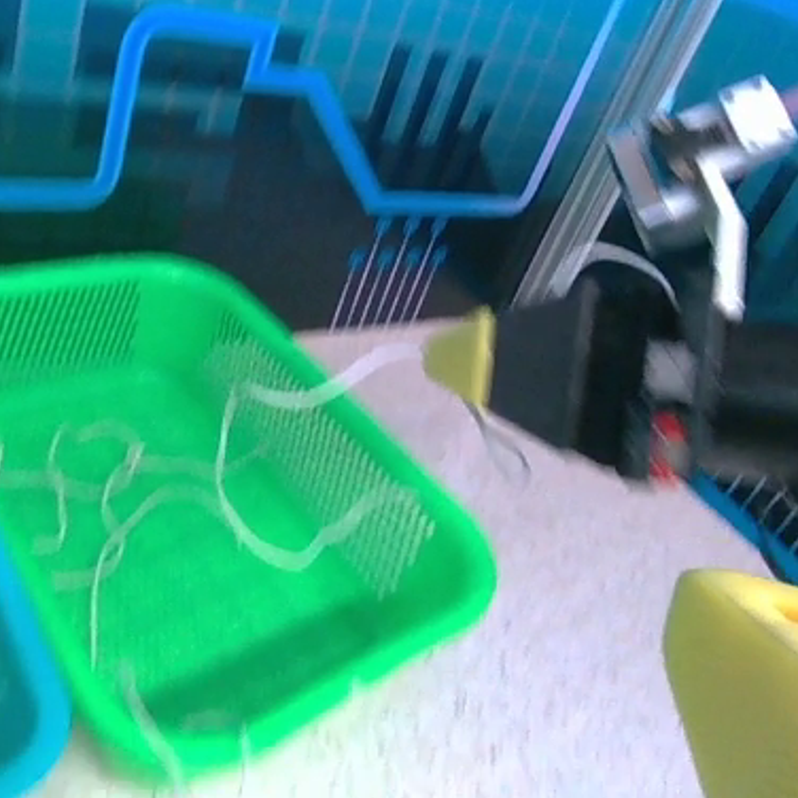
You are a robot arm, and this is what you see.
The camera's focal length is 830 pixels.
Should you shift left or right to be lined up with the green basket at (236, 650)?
left
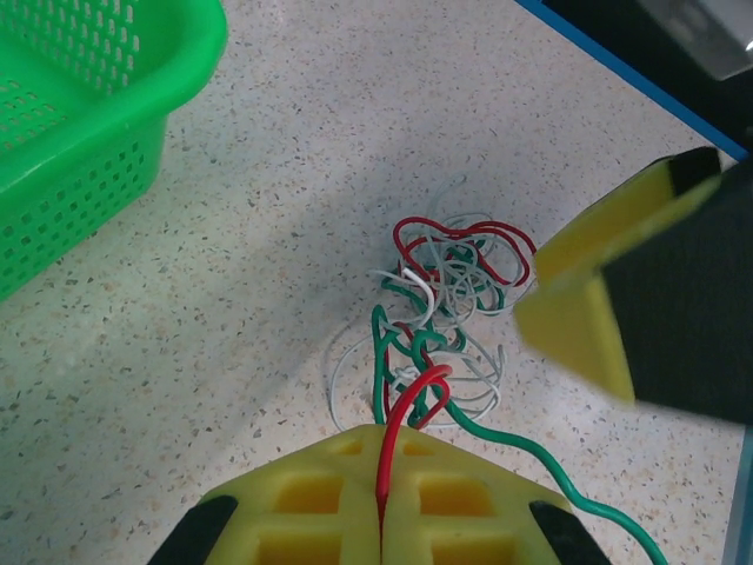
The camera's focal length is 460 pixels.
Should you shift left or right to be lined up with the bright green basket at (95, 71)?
left
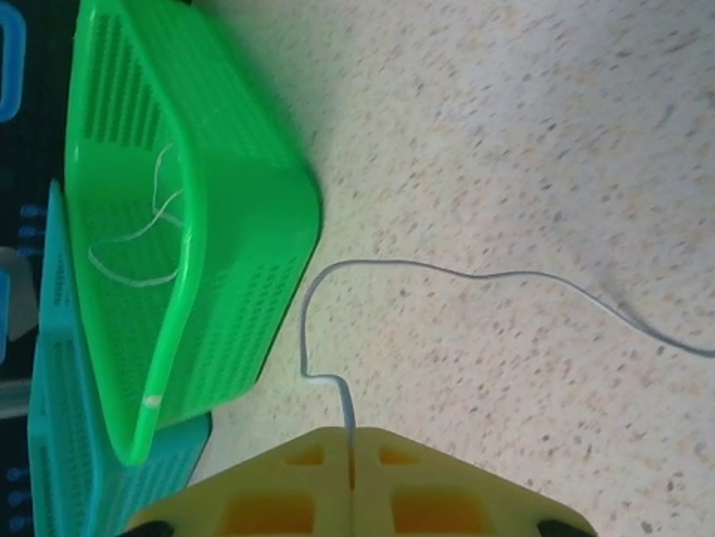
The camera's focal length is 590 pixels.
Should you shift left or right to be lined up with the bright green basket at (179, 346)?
left
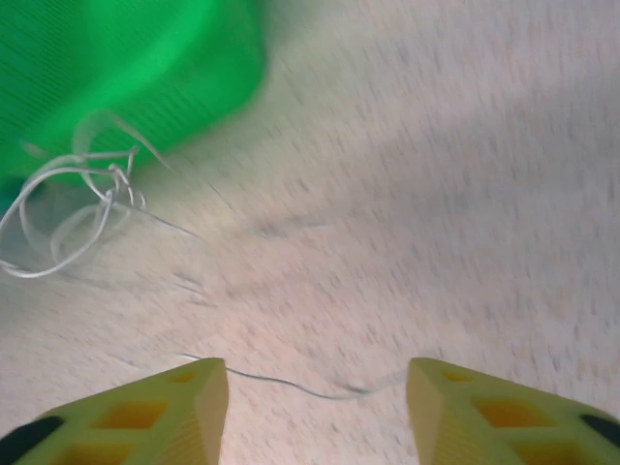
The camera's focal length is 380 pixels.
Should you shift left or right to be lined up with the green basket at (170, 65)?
left
